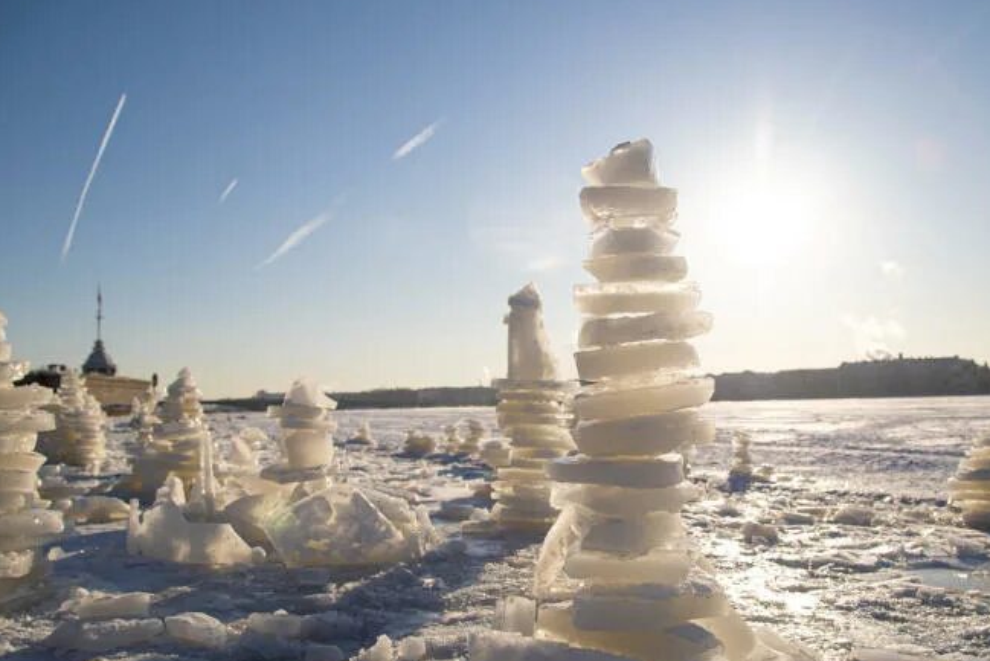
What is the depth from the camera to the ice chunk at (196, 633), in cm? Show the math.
Edge pixels: (163, 626), (229, 632)
Actual size parallel to the image plane ≈ 33.1 cm
Size in the image = √((229 - 163)² + (632 - 626)²) = 66 px
Focal length ≈ 700 px
Distance from the camera = focal length × actual size / size in the image = 700 × 33.1 / 66 = 351.1 cm
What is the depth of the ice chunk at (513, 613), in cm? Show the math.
Edge pixels: (495, 619), (536, 619)
Actual size parallel to the image plane ≈ 15.4 cm
Size in the image = 536 - 495 = 41 px
Distance from the camera = focal length × actual size / size in the image = 700 × 15.4 / 41 = 262.9 cm
